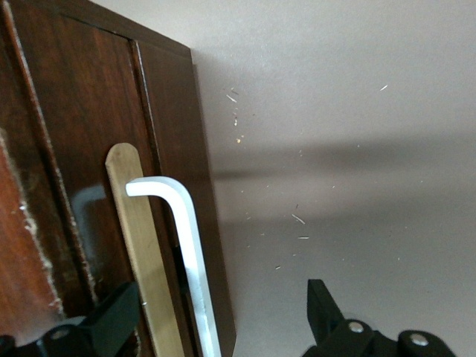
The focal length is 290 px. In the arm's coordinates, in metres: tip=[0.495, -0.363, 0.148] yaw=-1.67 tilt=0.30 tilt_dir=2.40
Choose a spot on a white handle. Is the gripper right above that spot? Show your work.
White handle: at (166, 187)
Where the gripper would land: (256, 194)
Error right in the image ≈ -0.027 m
Error up in the image ≈ 0.062 m
Image right, in the arm's axes = (cos(yaw), sin(yaw)) = (cos(-1.67), sin(-1.67)) = (-0.099, -0.995)
Image up, in the arm's axes = (-sin(yaw), cos(yaw)) = (0.995, -0.099)
Move = error right × image right + error up × image up = -0.027 × (-0.099, -0.995) + 0.062 × (0.995, -0.099) = (0.064, 0.021) m
Target = tip + move = (0.495, -0.363) + (0.064, 0.021) = (0.559, -0.342) m
Distance to move = √(0.064² + 0.021²) = 0.067 m
Lined up (within 0.02 m)? 0.067 ≥ 0.02, so no
